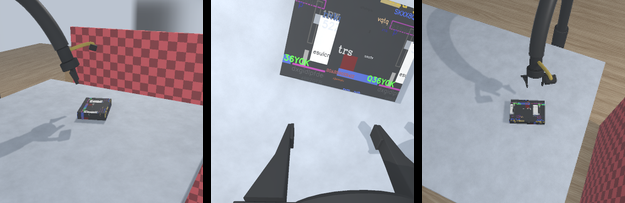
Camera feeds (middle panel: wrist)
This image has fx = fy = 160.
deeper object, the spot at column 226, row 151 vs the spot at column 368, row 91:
The spot at column 226, row 151.
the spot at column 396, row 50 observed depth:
217 millimeters.
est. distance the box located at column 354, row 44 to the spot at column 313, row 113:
117 millimeters.
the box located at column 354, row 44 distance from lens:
208 millimeters.
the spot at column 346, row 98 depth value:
262 millimeters.
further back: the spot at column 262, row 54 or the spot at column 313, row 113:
The spot at column 313, row 113.
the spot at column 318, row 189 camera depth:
311 millimeters.
